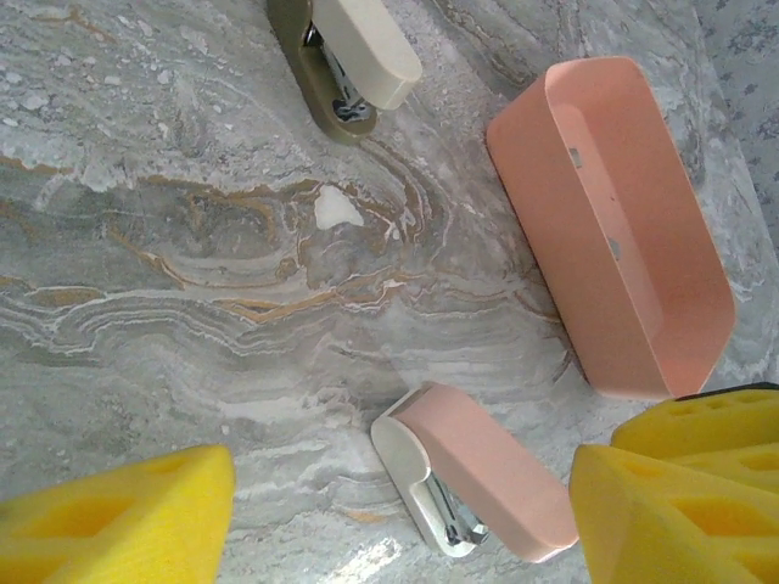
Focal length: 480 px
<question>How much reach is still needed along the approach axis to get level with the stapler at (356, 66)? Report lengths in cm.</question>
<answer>Something like 11.6 centimeters.</answer>
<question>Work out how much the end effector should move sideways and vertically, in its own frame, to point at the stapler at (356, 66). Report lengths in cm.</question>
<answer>Shift 1.6 centimeters left and 7.1 centimeters up.</answer>
